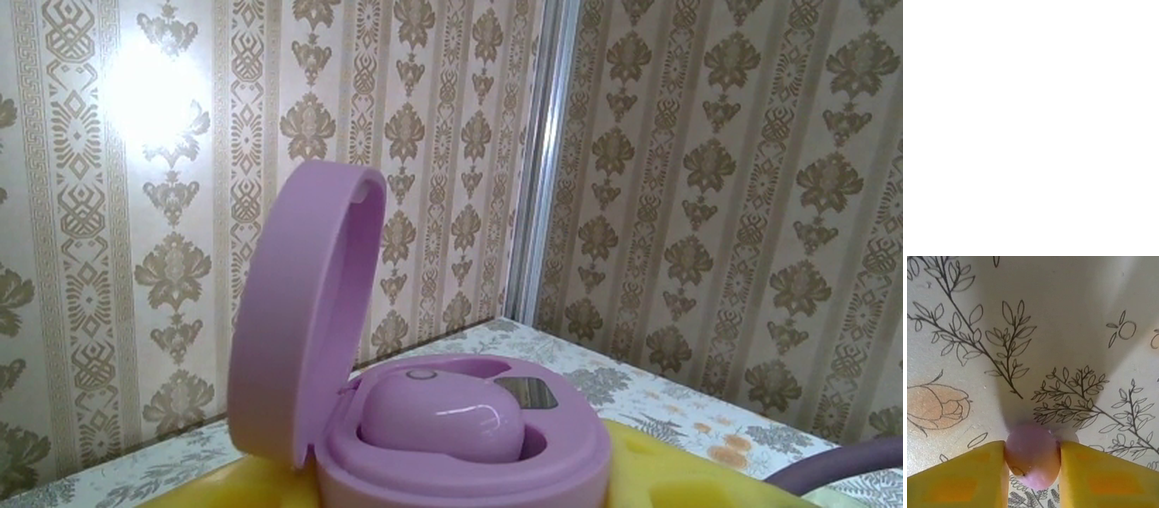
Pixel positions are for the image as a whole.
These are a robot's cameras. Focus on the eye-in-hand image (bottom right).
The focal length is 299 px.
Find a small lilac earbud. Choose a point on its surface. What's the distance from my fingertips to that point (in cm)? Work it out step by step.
Where the fingertips would meet: at (1032, 455), depth ≈ 9.3 cm
Small lilac earbud: at (1033, 453), depth ≈ 8.1 cm
Forward = object depth − fingertip depth = 8.1 − 9.3 = -1.2 cm
Right of the fingertips ≈ 0.0 cm
Down from the fingertips ≈ -0.5 cm
Straight-line distance = √(forward² + right² + down²) = √((-1.2)² + 0.0² + (-0.5)²) = 1.3 cm
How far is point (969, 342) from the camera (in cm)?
7.3
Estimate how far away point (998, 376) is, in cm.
8.1
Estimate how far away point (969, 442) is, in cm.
9.0
